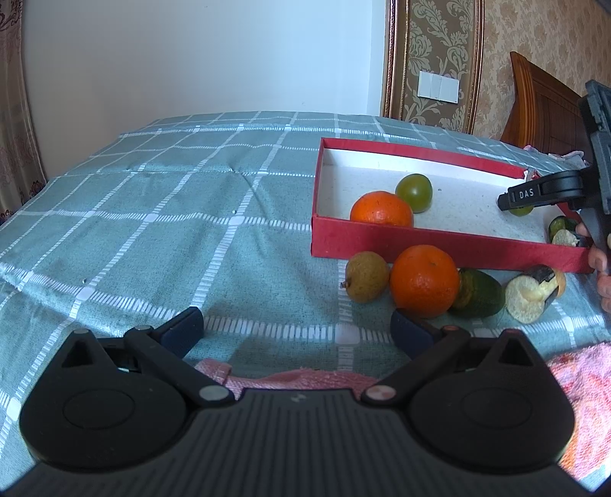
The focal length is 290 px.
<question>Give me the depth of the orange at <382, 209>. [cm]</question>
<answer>18.3</answer>
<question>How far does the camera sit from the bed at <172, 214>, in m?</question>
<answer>0.249</answer>
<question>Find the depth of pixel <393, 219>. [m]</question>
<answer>0.181</answer>
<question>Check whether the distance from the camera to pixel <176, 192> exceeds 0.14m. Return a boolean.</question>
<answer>true</answer>
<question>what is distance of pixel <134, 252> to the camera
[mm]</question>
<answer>203</answer>
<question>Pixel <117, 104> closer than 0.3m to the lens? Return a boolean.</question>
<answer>false</answer>
